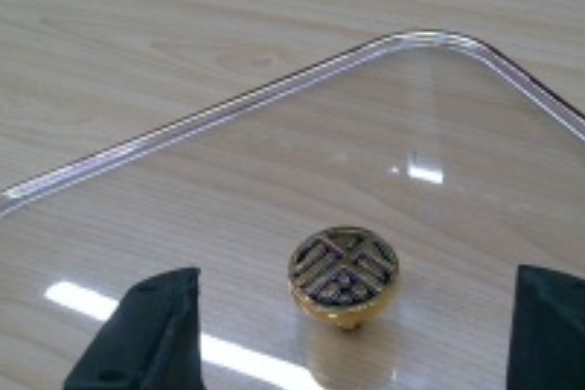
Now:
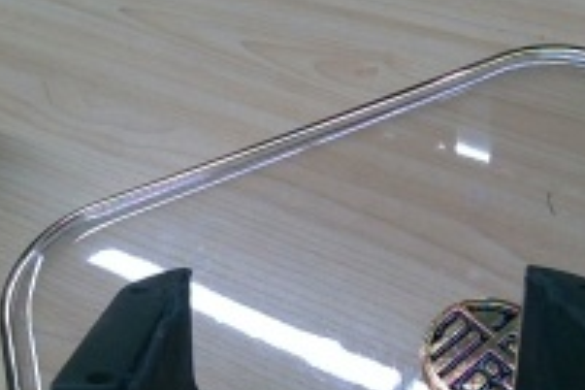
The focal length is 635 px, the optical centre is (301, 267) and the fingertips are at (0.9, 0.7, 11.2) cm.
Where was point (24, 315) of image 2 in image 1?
out of view
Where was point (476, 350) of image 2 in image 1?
[332, 266]
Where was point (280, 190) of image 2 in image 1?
[183, 164]
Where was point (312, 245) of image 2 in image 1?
[210, 207]
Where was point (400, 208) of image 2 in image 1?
[286, 171]
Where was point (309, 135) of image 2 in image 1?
[208, 117]
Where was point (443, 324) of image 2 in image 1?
[306, 249]
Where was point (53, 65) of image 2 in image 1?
out of view
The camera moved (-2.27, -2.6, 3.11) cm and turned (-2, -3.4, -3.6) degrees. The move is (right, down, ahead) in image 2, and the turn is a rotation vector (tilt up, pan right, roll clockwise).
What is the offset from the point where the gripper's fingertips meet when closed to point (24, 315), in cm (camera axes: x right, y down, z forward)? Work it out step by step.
In image 1: out of view, so can't triangulate
Depth by eye ≈ 21.1 cm
Right of the camera = (x − centre x) × depth ÷ focal length = (24 − 301) × 21.1 ÷ 635 = -9.2 cm
Down from the camera = (y − centre y) × depth ÷ focal length = (315 − 267) × 21.1 ÷ 635 = 1.6 cm
Offset = (right, down, depth) − fingertips = (-9.2, 1.6, 21.1) − (0.9, 0.7, 11.2) = (-10.1, 0.9, 9.9) cm
Would the fingertips close on that exact spot? no
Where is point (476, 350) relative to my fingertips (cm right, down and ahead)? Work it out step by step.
In image 1: (332, 266)
Lens distortion: small
Without the rotation = (332, 266) rotated by (2, 3.4, 3.6) degrees = (371, 247)
Disparity in x = 371 − 476 = -105 px
Pixels from centre = 371 − 301 = 70 px
Depth = (focal length × move right − pixels from centre × move ahead) ÷ disparity = (635 × (-2.27) − 70 × 3.11) ÷ (-105) = (-1441.45 − 217.7) ÷ (-105) = -1659.15 ÷ (-105) = 15.8 cm
Right of the camera = (x − centre x) × depth ÷ focal length = (476 − 301) × 15.8 ÷ 635 = 4.4 cm
Down from the camera = (y − centre y) × depth ÷ focal length = (350 − 267) × 15.8 ÷ 635 = 2.1 cm
Offset = (right, down, depth) − fingertips = (4.4, 2.1, 15.8) − (0.9, 0.7, 11.2) = (3.5, 1.4, 4.6) cm
Would the fingertips close on that exact spot? no
